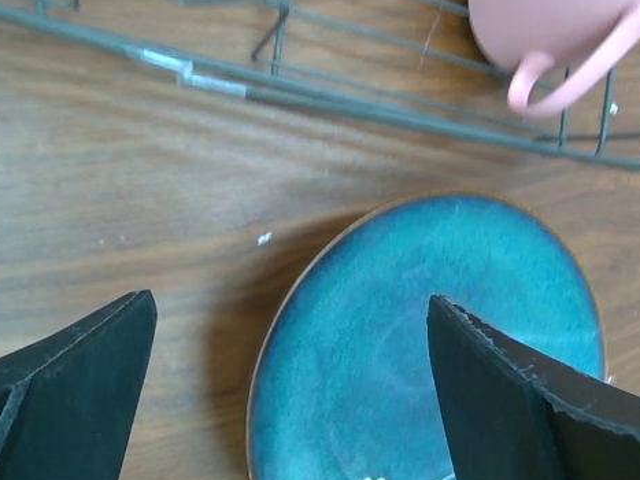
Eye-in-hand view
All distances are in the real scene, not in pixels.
Euclidean the spot at pixel (134,154)–the spot at pixel (336,192) = 11.1 centimetres.
the spot at pixel (134,154) or the spot at pixel (458,327) farther away = The spot at pixel (134,154).
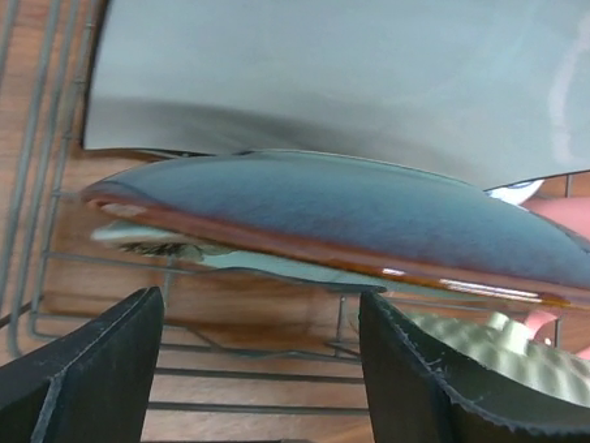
Euclidean the spot at pixel (20,292)–the spot at pixel (160,206) = 18.8 centimetres.
the spot at pixel (416,403) or the spot at pixel (20,292) farther away = The spot at pixel (20,292).
